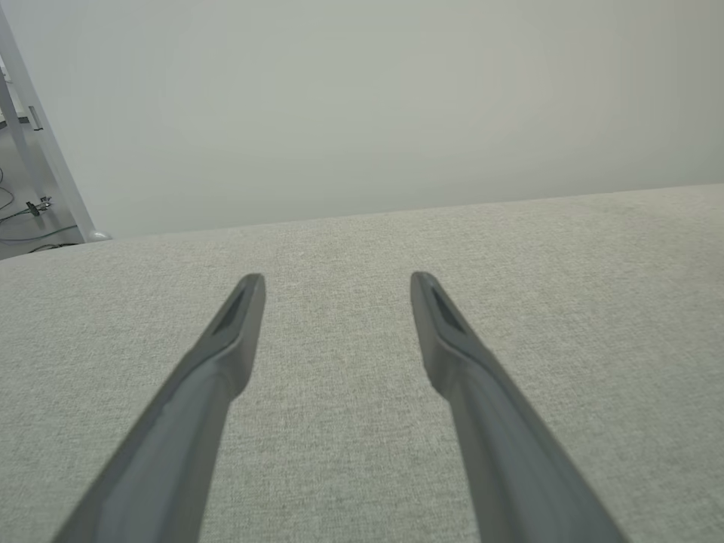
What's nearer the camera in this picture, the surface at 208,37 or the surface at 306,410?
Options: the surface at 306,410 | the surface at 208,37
the surface at 306,410
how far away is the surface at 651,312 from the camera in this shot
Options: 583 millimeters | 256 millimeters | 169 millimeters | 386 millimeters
256 millimeters
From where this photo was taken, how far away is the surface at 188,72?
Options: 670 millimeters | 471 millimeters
471 millimeters
